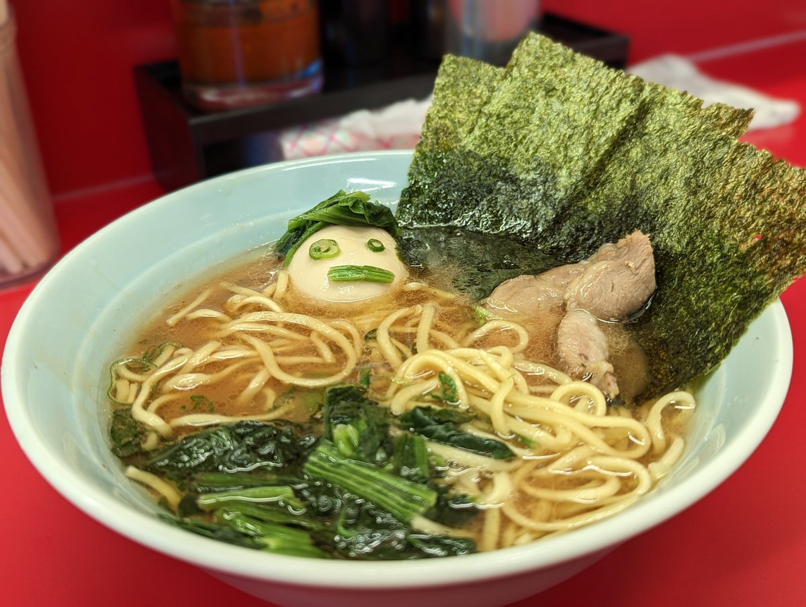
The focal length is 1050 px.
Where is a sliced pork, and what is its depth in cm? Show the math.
Location: (585, 303)
Edge pixels: (527, 324), (653, 258)
Size in pixels = √((653 - 527)² + (324 - 258)²) = 142 px
True size ≈ 5.0 cm
Distance = focal length · true size / size in pixels = 1050 · 5.0 / 142 = 37.0 cm
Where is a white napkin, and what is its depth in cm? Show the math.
Location: (716, 90)
Edge pixels: (635, 64), (794, 117)
Size in pixels = √((794 - 635)² + (117 - 64)²) = 168 px
True size ≈ 9.9 cm
Distance = focal length · true size / size in pixels = 1050 · 9.9 / 168 = 61.9 cm
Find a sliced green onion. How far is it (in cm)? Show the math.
Location: (359, 273)
Edge pixels: (327, 272), (394, 274)
Size in pixels = √((394 - 327)² + (274 - 272)²) = 67 px
True size ≈ 2.5 cm
Distance = focal length · true size / size in pixels = 1050 · 2.5 / 67 = 39.2 cm
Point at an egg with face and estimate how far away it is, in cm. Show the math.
Location: (346, 264)
Edge pixels: (289, 269), (401, 261)
Size in pixels = √((401 - 289)² + (269 - 261)²) = 112 px
True size ≈ 4.2 cm
Distance = focal length · true size / size in pixels = 1050 · 4.2 / 112 = 39.4 cm
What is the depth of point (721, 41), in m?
0.704
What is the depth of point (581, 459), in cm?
32.2
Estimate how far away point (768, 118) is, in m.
0.586
